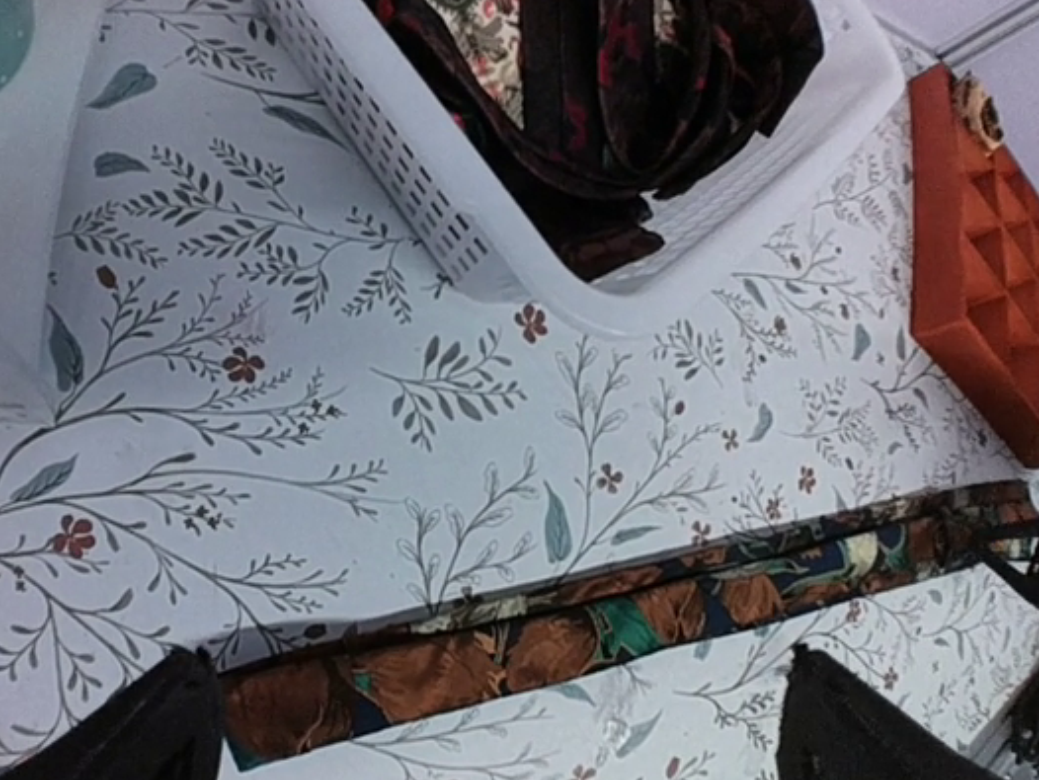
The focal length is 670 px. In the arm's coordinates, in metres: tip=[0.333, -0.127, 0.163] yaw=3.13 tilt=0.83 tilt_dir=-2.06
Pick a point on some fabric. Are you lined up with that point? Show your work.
Fabric: at (297, 702)
Where the gripper would land if lowered straight down: (305, 601)
Offset right in the picture ≈ -0.007 m
Offset up in the picture ≈ -0.034 m
Picture right, in the arm's axes = (cos(yaw), sin(yaw)) = (cos(3.13), sin(3.13)) = (-1.000, 0.012)
Picture up, in the arm's axes = (-sin(yaw), cos(yaw)) = (-0.012, -1.000)
Move = offset right * picture right + offset up * picture up = -0.007 * (-1.000, 0.012) + (-0.034) * (-0.012, -1.000) = (0.007, 0.034) m
Target = tip + move = (0.333, -0.127) + (0.007, 0.034) = (0.340, -0.093) m
Length of the move = sqrt(0.007^2 + 0.034^2) = 0.035 m
Lined up (within 0.02 m)? 0.035 >= 0.02, so no
